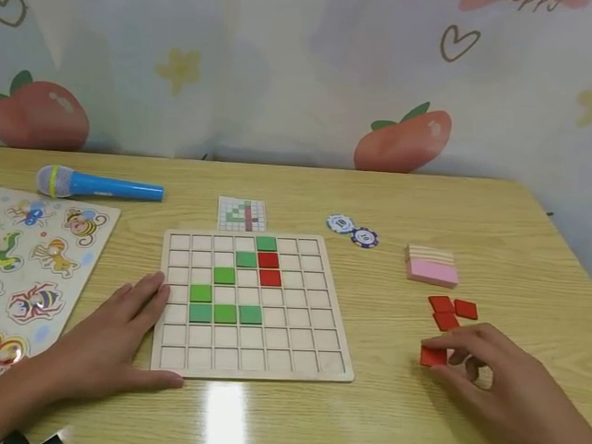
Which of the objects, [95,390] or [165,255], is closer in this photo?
[95,390]

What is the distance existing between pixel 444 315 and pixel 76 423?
449 millimetres

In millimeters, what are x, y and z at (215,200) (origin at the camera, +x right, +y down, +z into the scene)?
(-121, -35, 629)

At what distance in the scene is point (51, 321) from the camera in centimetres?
43.8

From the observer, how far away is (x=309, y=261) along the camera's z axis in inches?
22.95

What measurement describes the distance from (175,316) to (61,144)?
1.346 feet

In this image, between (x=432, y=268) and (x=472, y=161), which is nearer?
(x=432, y=268)

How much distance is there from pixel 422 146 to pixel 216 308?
0.482m

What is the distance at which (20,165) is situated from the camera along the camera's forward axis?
610 mm

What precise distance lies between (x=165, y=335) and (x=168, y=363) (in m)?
0.035

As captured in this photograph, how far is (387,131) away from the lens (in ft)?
2.396

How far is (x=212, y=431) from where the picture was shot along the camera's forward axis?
405mm

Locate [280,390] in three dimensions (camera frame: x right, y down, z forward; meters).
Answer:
(-0.017, 0.198, 0.455)

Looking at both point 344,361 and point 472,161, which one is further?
point 472,161

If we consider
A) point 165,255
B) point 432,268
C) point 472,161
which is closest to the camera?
point 165,255

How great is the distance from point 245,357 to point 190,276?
0.425 ft

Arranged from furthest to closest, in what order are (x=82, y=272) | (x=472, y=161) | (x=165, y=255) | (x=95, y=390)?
(x=472, y=161), (x=165, y=255), (x=82, y=272), (x=95, y=390)

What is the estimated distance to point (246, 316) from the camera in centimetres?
50.6

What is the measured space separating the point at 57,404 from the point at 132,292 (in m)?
0.151

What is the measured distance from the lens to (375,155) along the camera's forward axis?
0.772 m

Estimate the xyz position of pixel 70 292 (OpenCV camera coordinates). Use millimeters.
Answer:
(-266, 93, 466)

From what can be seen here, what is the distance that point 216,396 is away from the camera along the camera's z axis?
43.1cm

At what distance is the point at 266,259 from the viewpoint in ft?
1.867
